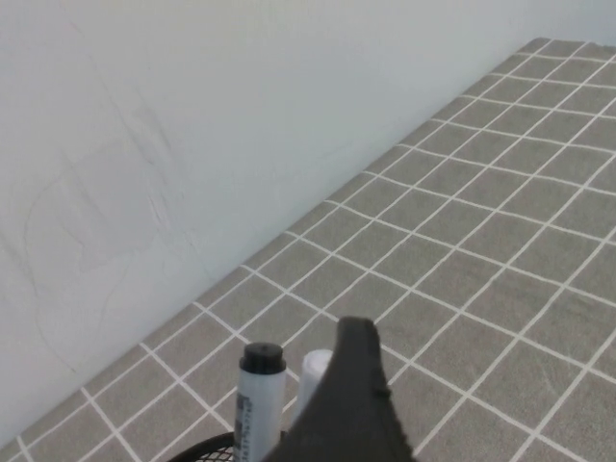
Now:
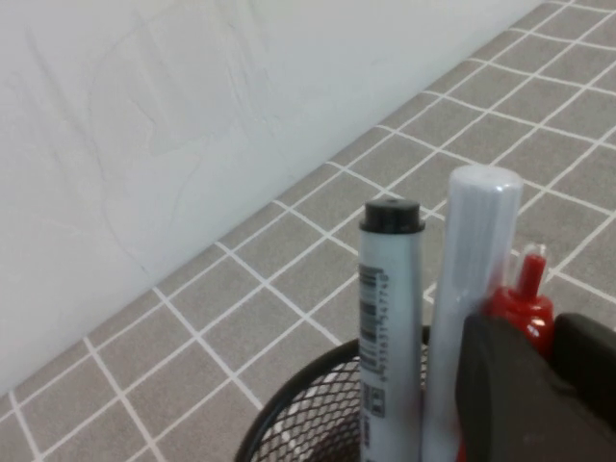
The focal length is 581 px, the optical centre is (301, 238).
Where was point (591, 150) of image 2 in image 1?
[449, 254]
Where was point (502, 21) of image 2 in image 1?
[392, 139]
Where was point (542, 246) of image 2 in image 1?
[403, 340]
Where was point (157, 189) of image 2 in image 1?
[83, 300]
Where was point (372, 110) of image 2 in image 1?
[279, 219]
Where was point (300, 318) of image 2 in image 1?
[206, 411]
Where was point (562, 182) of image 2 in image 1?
[424, 283]
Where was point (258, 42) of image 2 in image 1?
[171, 173]
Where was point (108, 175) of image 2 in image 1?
[38, 292]
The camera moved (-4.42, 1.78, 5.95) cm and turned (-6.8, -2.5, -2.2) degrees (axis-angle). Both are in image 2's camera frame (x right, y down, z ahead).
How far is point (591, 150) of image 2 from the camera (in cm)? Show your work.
Match in image 1: (449, 254)
Lens distortion: small
Corrected for the turn = (449, 254) rotated by (6.8, 2.5, 2.2) degrees = (477, 191)
Disparity in x = 477 - 591 = -114 px
Pixels from centre = 477 - 301 = 176 px
Depth = (focal length · move right - pixels from centre · move ahead) / disparity = (581 · (-4.42) - 176 · 5.95) / (-114) = (-2568.02 - 1047.2) / (-114) = -3615.22 / (-114) = 31.7 cm
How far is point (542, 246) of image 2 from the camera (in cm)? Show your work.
Match in image 1: (403, 340)
Lens distortion: small
Corrected for the turn = (403, 340) rotated by (6.8, 2.5, 2.2) degrees = (425, 275)
Disparity in x = 425 - 542 = -117 px
Pixels from centre = 425 - 301 = 124 px
Depth = (focal length · move right - pixels from centre · move ahead) / disparity = (581 · (-4.42) - 124 · 5.95) / (-117) = (-2568.02 - 737.8) / (-117) = -3305.82 / (-117) = 28.3 cm
